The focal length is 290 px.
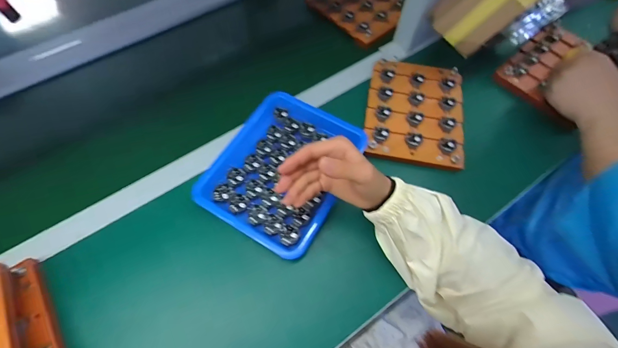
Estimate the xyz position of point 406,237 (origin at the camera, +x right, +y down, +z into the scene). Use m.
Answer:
(0.114, 0.074, 0.343)

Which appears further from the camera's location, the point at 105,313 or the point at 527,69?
the point at 527,69

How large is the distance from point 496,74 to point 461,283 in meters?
0.384

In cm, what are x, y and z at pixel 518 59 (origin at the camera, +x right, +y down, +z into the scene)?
(36.3, -19.8, 50.7)

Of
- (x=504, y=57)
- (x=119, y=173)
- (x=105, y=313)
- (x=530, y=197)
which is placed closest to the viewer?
(x=105, y=313)

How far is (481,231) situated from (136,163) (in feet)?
2.486

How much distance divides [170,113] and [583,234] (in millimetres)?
883

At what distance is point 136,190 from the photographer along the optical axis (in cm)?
43.0

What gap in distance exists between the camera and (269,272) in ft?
1.482

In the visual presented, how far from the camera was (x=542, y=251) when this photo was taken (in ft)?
2.047

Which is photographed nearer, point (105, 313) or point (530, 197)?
point (105, 313)

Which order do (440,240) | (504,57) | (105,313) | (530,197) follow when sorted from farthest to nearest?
1. (530,197)
2. (504,57)
3. (105,313)
4. (440,240)

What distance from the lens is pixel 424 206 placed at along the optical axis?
33.6cm

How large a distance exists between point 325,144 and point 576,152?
0.360 metres

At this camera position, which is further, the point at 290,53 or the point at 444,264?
the point at 290,53

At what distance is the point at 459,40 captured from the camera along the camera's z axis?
450 mm

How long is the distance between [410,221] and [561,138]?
0.933 feet

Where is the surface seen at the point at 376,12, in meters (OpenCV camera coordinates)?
(0.137, -0.326, 0.594)

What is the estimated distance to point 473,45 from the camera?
44.9 centimetres

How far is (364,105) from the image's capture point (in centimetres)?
47.9

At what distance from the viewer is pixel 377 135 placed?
45.0cm

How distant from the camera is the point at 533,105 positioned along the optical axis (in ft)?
1.562

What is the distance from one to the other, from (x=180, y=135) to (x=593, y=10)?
973 millimetres
